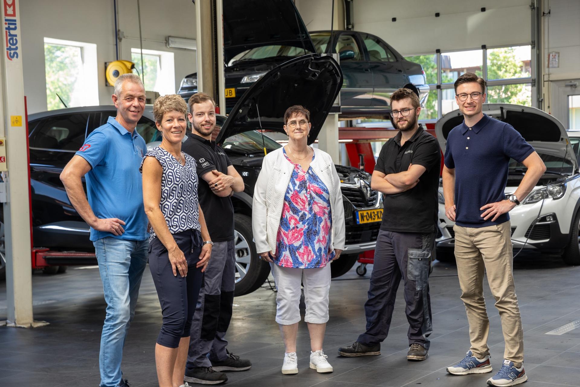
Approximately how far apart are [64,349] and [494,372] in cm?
298

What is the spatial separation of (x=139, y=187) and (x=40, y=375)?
5.00ft

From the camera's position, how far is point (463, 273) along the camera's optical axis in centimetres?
396

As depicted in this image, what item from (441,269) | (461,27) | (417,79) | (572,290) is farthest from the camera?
(461,27)

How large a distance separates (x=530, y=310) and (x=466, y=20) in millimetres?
12989

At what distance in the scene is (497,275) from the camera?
3.75 m

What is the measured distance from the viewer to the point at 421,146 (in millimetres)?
4297

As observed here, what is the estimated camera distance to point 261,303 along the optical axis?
6.35 metres

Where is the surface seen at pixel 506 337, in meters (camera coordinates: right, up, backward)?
(1.24, -0.83, -3.74)

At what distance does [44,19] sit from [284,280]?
9.74 meters

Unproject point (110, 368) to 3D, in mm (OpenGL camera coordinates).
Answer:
(-929, -904, -3373)

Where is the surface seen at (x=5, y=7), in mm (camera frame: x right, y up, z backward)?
(-2324, 1520, -5320)

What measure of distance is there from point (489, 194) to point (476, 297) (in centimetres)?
66

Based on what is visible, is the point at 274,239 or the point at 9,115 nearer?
the point at 274,239

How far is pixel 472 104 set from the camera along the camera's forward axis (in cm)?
378

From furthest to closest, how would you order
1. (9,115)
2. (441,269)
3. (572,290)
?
(441,269) > (572,290) > (9,115)

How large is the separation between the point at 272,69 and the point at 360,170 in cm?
182

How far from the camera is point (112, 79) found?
42.1 feet

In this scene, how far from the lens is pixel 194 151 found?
3.89 metres

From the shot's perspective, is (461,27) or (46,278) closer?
(46,278)

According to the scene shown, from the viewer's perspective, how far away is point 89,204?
11.4 feet

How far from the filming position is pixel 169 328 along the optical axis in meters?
3.23

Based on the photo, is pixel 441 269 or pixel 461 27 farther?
pixel 461 27
